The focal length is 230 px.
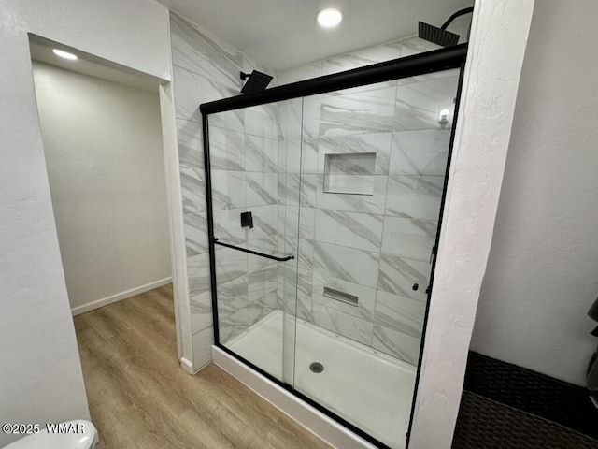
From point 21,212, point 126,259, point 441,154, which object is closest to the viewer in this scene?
point 21,212

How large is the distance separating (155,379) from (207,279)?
79cm

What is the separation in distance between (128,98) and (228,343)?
2698 mm

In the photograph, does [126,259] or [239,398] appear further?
[126,259]

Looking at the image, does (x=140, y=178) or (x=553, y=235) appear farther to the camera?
(x=140, y=178)

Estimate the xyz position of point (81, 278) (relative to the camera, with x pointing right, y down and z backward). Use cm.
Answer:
(-221, 55, -232)

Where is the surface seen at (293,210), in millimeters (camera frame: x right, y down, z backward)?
(-46, -121, -2039)

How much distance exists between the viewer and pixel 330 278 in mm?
1985

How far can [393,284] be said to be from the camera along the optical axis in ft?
5.55

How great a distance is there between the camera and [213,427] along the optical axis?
1.34m

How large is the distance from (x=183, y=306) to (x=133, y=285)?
62.4 inches

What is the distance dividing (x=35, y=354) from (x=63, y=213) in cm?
170

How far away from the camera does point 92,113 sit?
2.22m

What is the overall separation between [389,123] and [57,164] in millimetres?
2857

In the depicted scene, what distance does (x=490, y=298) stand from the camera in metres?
0.83

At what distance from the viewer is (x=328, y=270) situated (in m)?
1.98

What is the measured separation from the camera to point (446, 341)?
2.43 feet

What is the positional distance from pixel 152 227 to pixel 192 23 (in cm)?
223

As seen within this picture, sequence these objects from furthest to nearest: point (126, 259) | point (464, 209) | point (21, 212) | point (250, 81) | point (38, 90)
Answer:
1. point (126, 259)
2. point (38, 90)
3. point (250, 81)
4. point (21, 212)
5. point (464, 209)

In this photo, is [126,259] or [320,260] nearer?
[320,260]

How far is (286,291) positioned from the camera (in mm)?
2125

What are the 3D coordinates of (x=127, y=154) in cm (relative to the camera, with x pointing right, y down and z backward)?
(-188, -76, -250)

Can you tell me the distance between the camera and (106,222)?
7.99 feet
